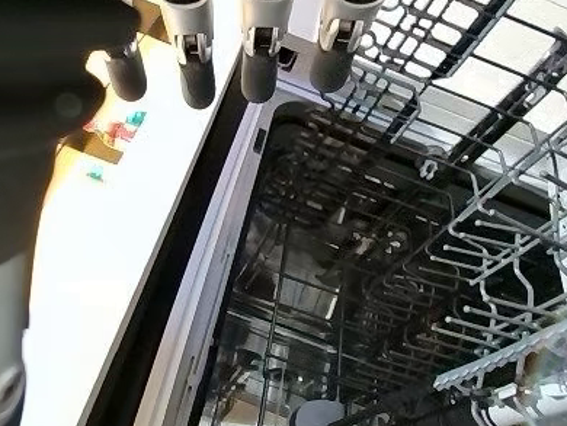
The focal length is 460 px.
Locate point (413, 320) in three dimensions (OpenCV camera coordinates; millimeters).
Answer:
(144, 123, 562)

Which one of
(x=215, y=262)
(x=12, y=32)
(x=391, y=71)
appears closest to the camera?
(x=12, y=32)

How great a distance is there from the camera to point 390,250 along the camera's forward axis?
1.998ft

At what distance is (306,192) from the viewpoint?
58.8 centimetres

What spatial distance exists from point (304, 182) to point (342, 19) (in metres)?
0.434

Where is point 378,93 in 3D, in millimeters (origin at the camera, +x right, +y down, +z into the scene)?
(94, -122, 496)

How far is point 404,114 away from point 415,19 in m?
0.096

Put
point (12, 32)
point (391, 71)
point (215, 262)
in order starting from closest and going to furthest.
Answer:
point (12, 32) < point (215, 262) < point (391, 71)

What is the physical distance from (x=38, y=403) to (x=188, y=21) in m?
0.182

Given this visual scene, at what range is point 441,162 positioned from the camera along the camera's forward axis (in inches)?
21.26

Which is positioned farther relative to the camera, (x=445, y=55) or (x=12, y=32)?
(x=445, y=55)

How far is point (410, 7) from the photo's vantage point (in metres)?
0.429

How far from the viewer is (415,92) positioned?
487 millimetres

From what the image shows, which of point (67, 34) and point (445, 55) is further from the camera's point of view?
point (445, 55)

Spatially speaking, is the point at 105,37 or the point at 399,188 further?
the point at 399,188

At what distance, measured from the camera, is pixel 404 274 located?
58.6 cm

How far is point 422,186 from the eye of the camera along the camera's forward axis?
0.567 m

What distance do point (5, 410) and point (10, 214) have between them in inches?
1.45

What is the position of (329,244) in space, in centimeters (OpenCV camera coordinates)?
(5.9, 4.3, 63.5)

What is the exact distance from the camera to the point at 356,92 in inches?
19.71

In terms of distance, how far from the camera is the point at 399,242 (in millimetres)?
603

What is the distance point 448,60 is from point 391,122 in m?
0.082
